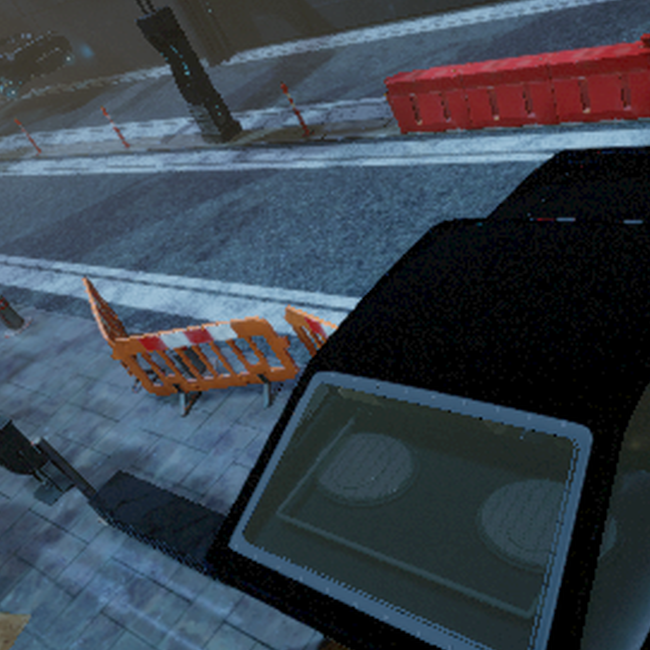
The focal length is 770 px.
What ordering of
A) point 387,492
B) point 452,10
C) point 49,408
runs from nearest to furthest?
point 387,492 < point 49,408 < point 452,10

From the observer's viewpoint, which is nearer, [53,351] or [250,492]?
[250,492]

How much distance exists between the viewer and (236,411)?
8.10 meters

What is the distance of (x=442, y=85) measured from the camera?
1083cm

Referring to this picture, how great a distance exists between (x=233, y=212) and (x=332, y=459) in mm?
9022

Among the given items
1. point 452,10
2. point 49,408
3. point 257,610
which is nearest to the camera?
point 257,610

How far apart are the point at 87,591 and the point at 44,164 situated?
50.0 feet

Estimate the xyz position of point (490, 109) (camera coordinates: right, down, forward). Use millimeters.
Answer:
(2329, -2974, 10469)

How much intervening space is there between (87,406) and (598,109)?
7198 mm

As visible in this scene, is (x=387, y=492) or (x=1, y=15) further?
(x=1, y=15)

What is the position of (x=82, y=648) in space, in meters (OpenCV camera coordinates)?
(-1.89, 2.61, 6.47)

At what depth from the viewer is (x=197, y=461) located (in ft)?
25.4

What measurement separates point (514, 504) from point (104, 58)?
25.5 m

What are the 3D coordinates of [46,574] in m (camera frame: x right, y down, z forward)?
(-2.48, 2.30, 7.44)

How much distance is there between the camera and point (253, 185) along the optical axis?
12.9m

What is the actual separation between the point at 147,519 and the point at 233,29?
1687 centimetres

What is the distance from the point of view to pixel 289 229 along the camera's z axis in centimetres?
1102

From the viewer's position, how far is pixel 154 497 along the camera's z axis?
6902 millimetres

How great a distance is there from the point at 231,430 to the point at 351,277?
2435 millimetres

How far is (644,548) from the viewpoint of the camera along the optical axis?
2.70 m

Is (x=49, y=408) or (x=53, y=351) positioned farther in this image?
(x=53, y=351)

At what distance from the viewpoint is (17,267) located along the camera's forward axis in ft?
48.4

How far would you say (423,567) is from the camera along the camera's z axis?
3.13 meters
